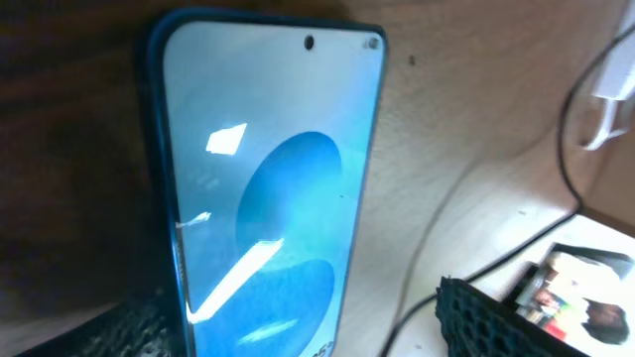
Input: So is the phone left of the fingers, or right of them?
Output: left
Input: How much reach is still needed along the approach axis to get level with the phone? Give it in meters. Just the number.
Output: 0.007
